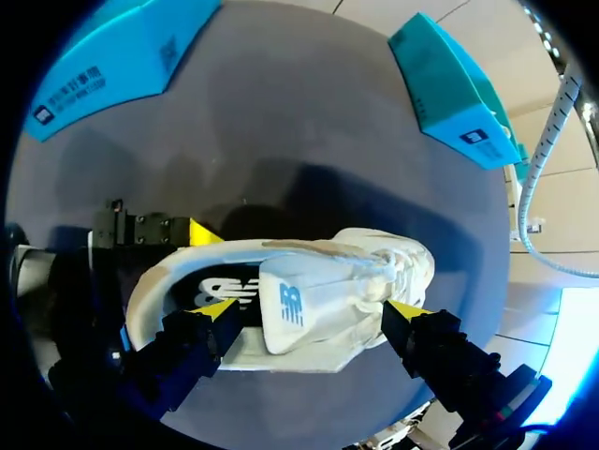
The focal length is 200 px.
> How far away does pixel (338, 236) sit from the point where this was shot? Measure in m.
About 0.209 m.
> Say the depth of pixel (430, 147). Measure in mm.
About 295 mm.
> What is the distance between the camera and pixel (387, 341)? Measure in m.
About 0.243 m.
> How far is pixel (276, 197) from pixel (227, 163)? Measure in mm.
About 63 mm.
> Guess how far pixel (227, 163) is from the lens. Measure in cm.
About 18.1 cm.
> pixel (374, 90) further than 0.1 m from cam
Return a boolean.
True
